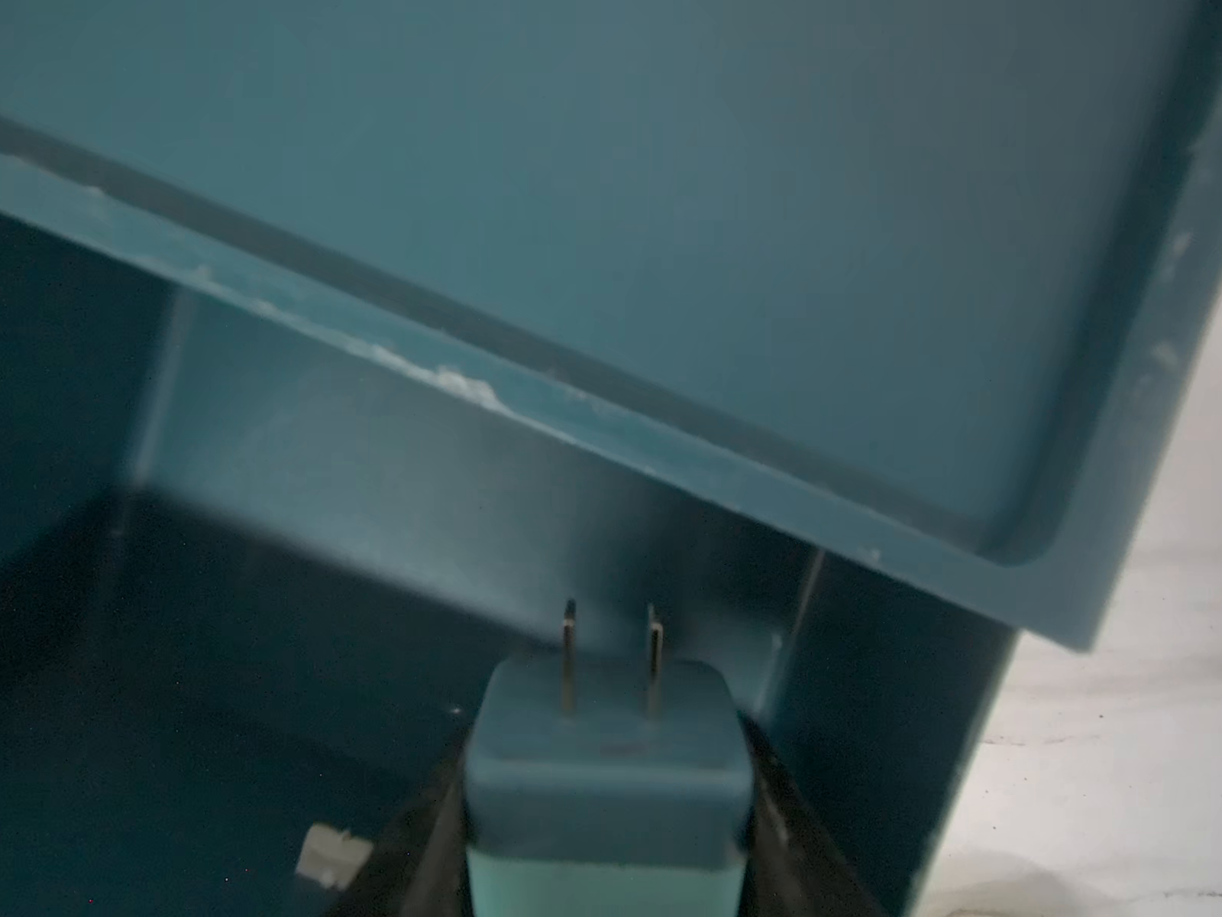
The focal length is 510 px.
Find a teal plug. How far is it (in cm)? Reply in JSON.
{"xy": [606, 772], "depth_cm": 7.0}
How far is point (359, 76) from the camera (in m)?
0.07
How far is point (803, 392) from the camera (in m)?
0.07
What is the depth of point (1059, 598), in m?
0.07
